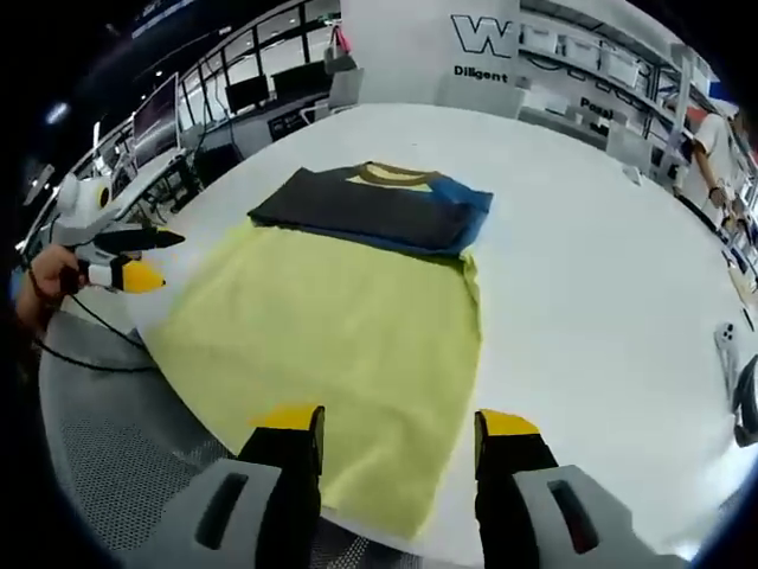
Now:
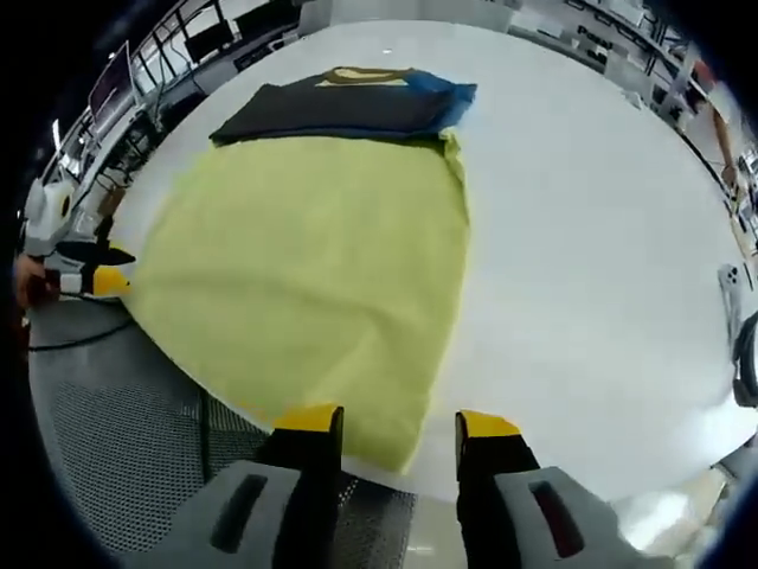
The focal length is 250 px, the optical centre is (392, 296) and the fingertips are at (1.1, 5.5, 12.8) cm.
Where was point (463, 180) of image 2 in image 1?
[478, 301]
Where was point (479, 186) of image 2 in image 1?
[492, 291]
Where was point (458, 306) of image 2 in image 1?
[469, 412]
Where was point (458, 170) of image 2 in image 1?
[475, 291]
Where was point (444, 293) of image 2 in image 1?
[456, 402]
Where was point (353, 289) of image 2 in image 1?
[377, 395]
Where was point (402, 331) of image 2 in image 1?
[418, 432]
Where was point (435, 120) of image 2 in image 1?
[456, 238]
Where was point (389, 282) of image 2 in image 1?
[409, 391]
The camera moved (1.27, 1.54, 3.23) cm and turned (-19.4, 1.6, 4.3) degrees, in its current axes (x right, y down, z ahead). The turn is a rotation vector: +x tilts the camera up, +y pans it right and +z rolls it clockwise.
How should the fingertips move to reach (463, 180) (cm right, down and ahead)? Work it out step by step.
In image 1: (478, 301)
Lens distortion: too large to triangulate
Depth ≈ 16.5 cm
Right of the camera ≈ 5.2 cm
Down from the camera ≈ -8.5 cm
Offset = (right, down, depth) − fingertips = (5.2, -8.5, 16.5) − (1.1, 5.5, 12.8) = (4.1, -14.0, 3.7) cm
If I closed now, would that point be between the fingertips? no
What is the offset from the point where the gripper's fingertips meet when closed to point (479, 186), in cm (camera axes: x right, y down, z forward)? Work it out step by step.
In image 1: (492, 291)
Lens distortion: too large to triangulate
Depth ≈ 17.2 cm
Right of the camera ≈ 6.7 cm
Down from the camera ≈ -8.5 cm
Offset = (right, down, depth) − fingertips = (6.7, -8.5, 17.2) − (1.1, 5.5, 12.8) = (5.6, -14.0, 4.4) cm
If I closed now, would that point be between the fingertips? no
